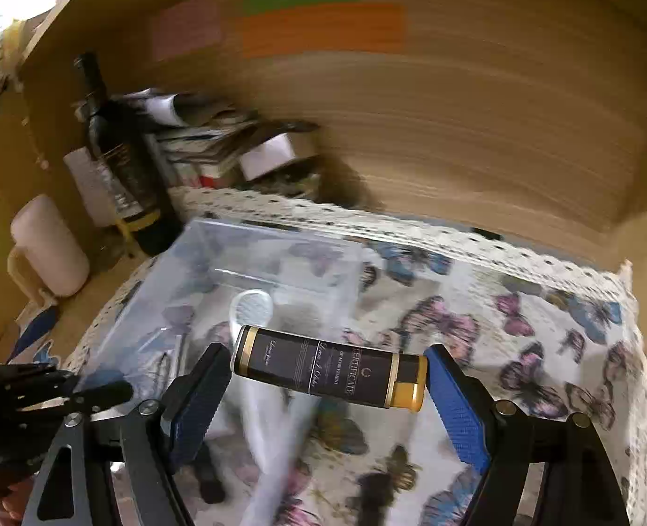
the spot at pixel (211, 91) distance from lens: 353 mm
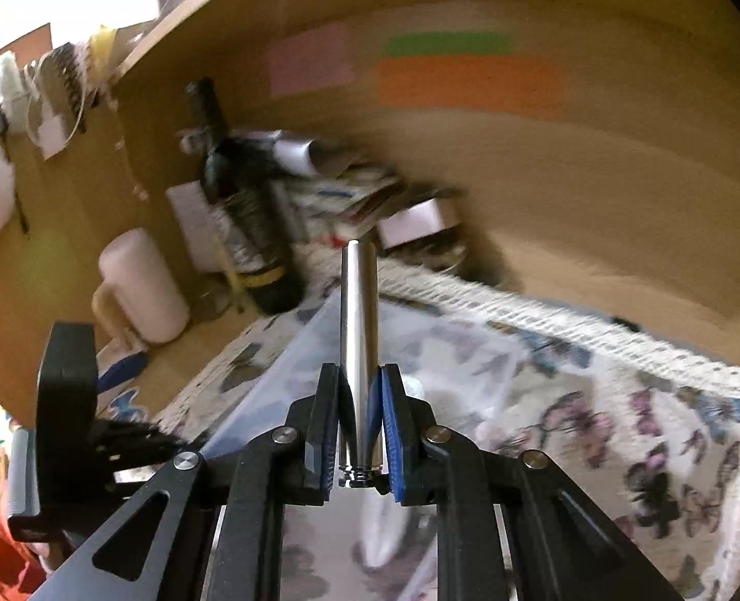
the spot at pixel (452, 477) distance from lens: 62 mm
